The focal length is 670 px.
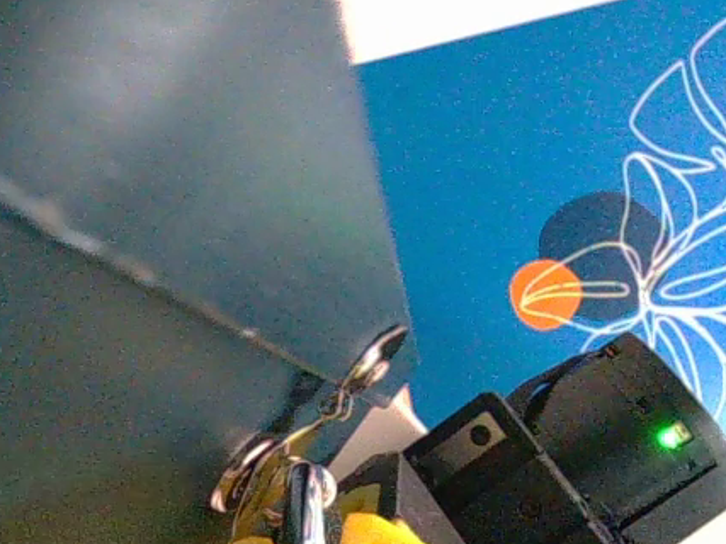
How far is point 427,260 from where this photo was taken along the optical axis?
1.974ft

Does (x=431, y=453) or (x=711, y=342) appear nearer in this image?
(x=431, y=453)

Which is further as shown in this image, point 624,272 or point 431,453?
point 624,272

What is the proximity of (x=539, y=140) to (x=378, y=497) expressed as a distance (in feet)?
1.622

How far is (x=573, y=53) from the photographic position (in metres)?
0.592

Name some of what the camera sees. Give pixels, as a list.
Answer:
- small ring (238,475)
- key (301,526)

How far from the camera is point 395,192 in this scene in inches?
23.54

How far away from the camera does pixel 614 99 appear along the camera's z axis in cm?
59.5

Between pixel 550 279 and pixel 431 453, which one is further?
pixel 550 279

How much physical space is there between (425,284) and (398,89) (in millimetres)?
170

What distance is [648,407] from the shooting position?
0.239m

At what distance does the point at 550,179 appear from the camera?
59.8 centimetres

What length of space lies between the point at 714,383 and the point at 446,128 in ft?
1.070

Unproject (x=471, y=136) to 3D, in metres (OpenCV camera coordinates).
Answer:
(0.092, -0.115, 0.596)

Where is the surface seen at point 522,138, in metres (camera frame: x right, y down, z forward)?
(0.135, -0.113, 0.596)

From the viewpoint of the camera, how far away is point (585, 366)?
265 mm

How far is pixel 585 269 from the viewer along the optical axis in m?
0.603

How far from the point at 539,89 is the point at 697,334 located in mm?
254
